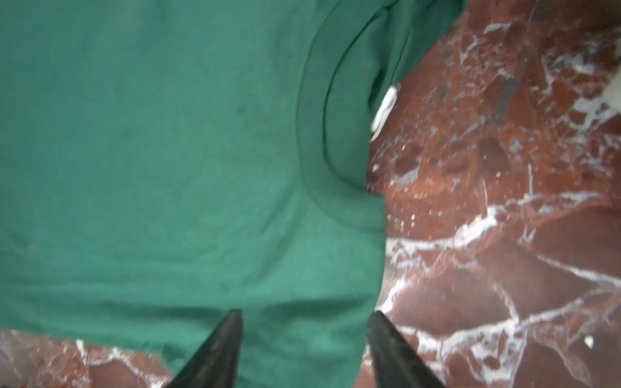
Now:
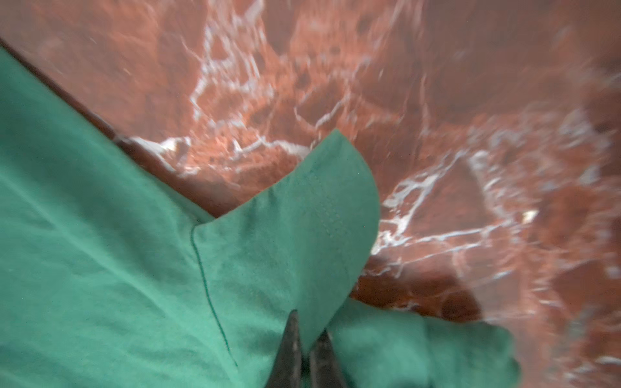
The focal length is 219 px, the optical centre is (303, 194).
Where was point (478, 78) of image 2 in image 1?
out of view
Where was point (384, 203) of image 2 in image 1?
out of view
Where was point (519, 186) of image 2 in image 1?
out of view
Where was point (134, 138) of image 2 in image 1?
out of view
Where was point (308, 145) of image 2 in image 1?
out of view
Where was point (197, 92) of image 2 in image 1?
out of view
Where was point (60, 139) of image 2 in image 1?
out of view
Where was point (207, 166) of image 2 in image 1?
out of view
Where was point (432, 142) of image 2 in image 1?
out of view
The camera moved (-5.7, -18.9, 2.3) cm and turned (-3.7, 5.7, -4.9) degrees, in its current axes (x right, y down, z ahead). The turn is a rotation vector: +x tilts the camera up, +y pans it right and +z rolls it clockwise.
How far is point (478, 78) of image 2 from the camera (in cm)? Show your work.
Same point in image 1: out of view, so can't triangulate
Estimated depth: about 10.4 cm
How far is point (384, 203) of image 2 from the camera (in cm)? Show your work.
Same point in image 1: out of view, so can't triangulate
Estimated depth: about 12.2 cm
